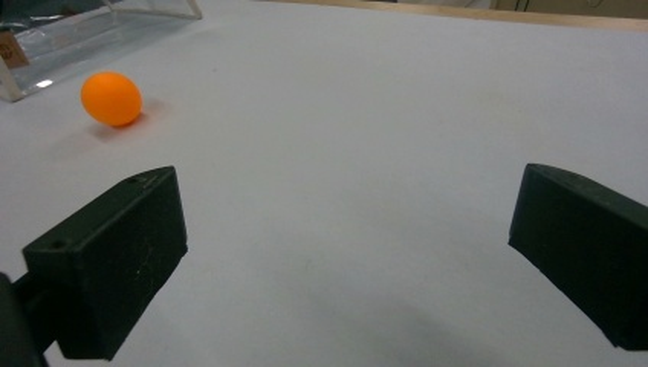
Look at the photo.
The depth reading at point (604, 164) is 6.9 inches.
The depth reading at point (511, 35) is 12.2 inches.
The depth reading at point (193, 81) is 12.3 inches.
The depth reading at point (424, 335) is 4.9 inches.
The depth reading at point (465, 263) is 5.6 inches.
